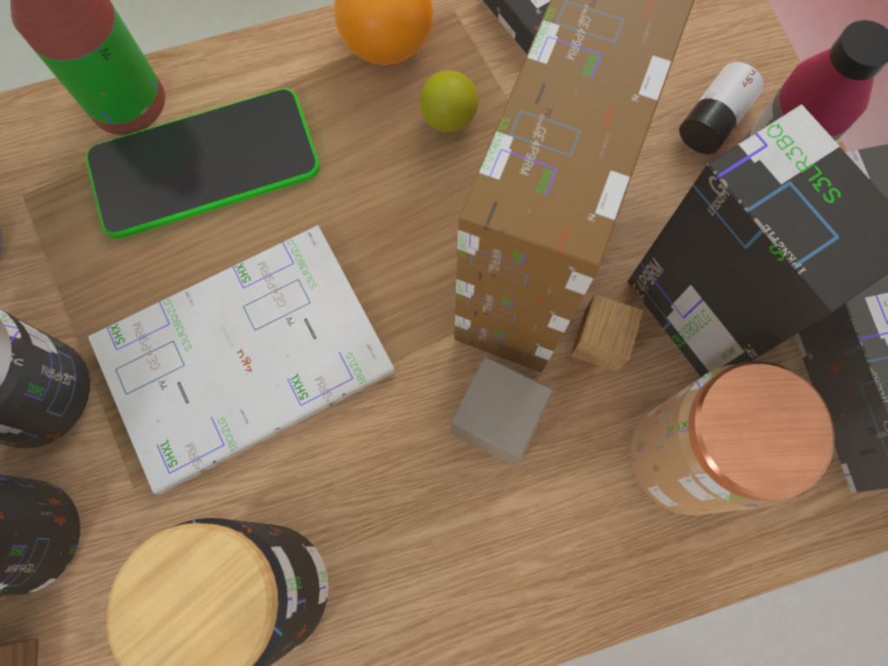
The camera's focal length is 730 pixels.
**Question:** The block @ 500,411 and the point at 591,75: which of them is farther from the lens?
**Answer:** The block @ 500,411.

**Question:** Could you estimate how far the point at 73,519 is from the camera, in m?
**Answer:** 0.461 m.

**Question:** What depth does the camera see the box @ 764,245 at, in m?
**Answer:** 0.354 m.

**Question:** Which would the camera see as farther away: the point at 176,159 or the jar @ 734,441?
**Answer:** The point at 176,159.

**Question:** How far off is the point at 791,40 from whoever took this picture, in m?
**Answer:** 1.357 m.

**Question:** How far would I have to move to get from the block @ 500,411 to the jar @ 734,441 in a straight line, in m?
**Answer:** 0.138 m.

